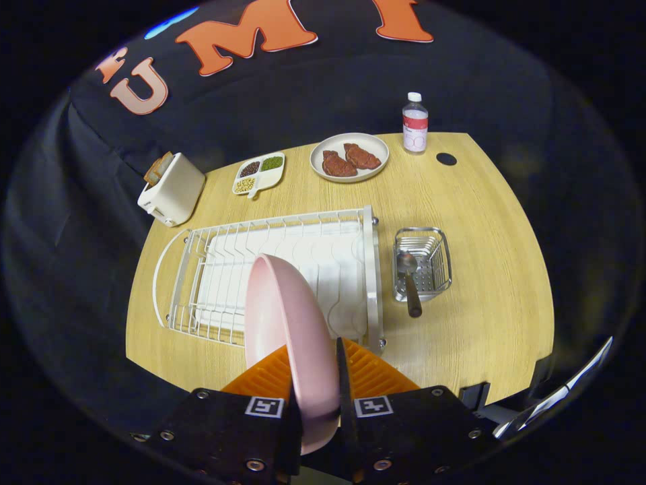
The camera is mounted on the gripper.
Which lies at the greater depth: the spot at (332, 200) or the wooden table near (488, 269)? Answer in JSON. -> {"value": "spot at (332, 200)"}
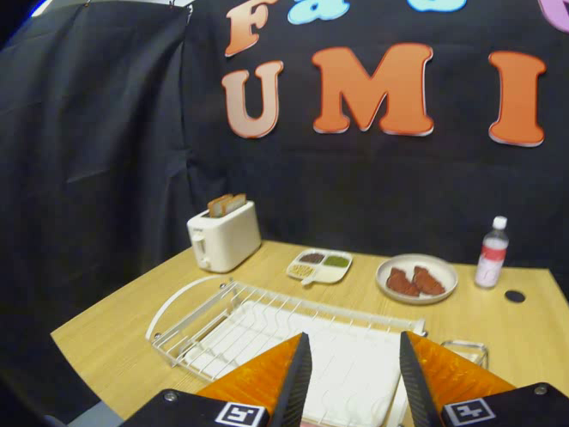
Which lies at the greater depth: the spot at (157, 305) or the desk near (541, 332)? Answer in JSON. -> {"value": "spot at (157, 305)"}
